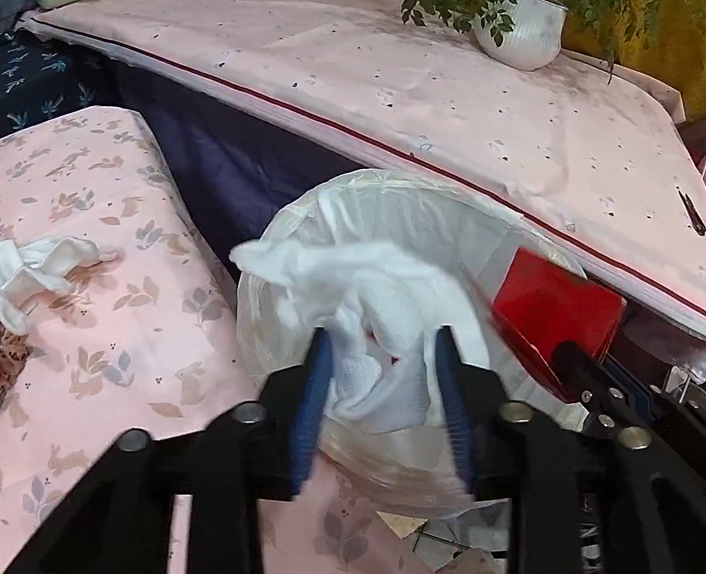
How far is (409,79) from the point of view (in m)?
0.432

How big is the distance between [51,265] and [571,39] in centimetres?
97.6

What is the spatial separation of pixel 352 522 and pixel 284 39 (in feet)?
1.767

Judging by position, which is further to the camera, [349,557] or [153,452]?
[349,557]

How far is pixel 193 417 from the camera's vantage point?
0.194m

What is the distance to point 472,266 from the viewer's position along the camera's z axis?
1.193 feet

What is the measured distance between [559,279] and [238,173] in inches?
24.76

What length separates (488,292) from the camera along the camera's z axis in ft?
1.185

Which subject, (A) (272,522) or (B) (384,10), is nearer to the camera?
(A) (272,522)

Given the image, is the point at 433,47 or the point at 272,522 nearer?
the point at 272,522

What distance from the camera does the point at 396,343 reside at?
0.131 meters

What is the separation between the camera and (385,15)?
620 mm

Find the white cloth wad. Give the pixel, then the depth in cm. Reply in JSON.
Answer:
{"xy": [381, 331], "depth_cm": 13.2}

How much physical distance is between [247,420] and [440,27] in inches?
30.82

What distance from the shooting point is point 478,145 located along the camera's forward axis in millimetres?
346

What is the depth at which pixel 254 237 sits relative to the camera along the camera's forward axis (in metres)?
0.757

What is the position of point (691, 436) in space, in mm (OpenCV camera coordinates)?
(139, 71, 114)

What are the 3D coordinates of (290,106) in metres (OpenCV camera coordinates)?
(-0.063, -0.174, 0.357)
